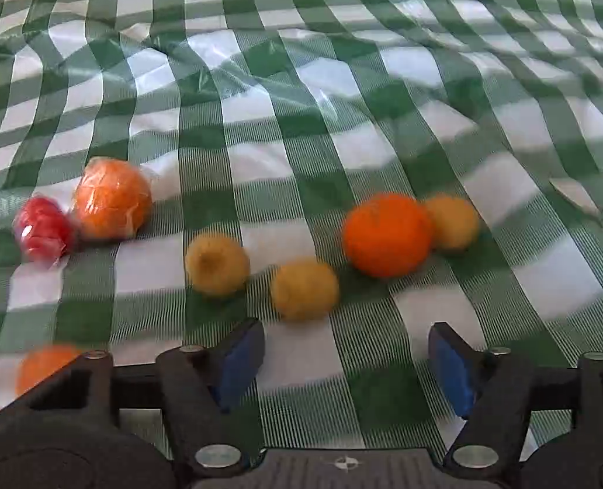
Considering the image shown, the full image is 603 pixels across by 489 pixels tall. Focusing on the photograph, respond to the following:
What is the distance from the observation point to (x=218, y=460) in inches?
2.32

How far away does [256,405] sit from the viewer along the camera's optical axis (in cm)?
14.6

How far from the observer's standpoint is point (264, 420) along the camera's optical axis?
0.142 metres

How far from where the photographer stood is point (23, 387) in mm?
122

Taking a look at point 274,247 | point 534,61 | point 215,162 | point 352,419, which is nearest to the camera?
point 352,419

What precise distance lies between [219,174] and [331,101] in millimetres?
86

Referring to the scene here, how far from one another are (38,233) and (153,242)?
2.33 inches

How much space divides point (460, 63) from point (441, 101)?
1.44 inches

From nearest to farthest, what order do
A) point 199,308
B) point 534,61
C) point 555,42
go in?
point 199,308 → point 534,61 → point 555,42

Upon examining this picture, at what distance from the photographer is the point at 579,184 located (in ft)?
0.692

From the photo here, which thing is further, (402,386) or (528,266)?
(528,266)

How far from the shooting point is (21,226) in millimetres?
184

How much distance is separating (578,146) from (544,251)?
108mm

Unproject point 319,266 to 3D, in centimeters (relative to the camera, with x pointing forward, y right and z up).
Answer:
(17.1, 0.7, -0.9)

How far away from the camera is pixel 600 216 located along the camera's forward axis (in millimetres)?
192

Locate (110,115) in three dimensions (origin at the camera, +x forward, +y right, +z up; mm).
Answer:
(273, -134, 87)

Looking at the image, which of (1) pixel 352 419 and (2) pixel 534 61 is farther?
(2) pixel 534 61

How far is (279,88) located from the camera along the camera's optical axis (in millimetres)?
269

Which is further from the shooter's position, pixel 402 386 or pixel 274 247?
pixel 274 247

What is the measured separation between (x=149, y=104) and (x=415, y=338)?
0.754 ft

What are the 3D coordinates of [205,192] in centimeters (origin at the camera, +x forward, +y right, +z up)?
(21.8, -4.9, 2.6)

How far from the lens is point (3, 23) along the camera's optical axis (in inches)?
11.47

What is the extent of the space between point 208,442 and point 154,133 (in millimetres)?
229
